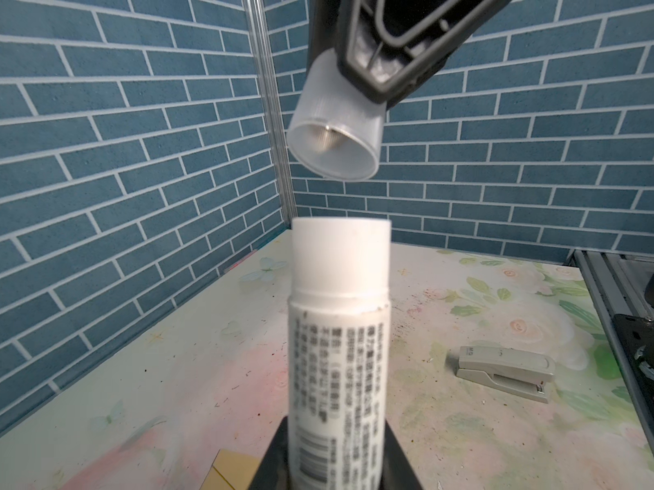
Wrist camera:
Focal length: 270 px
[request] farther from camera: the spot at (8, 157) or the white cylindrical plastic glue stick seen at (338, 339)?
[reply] the spot at (8, 157)
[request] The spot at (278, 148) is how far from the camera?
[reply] 805mm
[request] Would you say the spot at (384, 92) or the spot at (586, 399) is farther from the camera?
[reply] the spot at (586, 399)
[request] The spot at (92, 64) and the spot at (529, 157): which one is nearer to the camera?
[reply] the spot at (92, 64)
